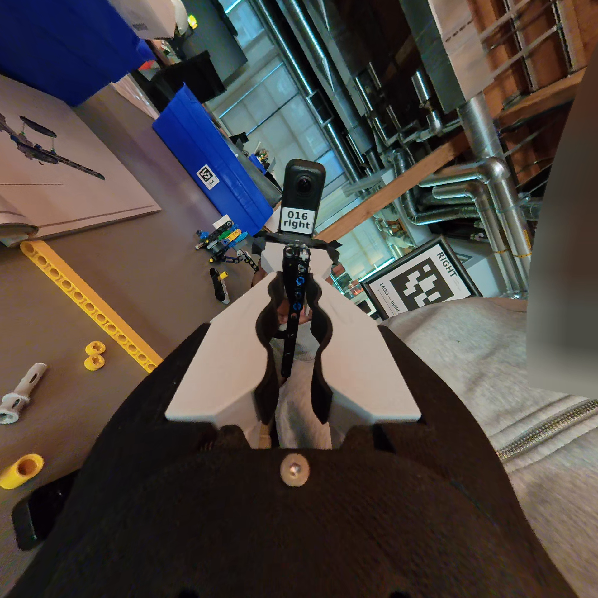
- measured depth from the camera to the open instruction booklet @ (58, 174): 18.4 centimeters
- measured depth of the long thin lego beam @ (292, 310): 14.9 centimeters
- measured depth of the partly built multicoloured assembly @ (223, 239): 34.5 centimeters
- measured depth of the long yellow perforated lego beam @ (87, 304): 14.3 centimeters
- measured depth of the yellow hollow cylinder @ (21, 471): 8.5 centimeters
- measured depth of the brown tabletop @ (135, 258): 20.9 centimeters
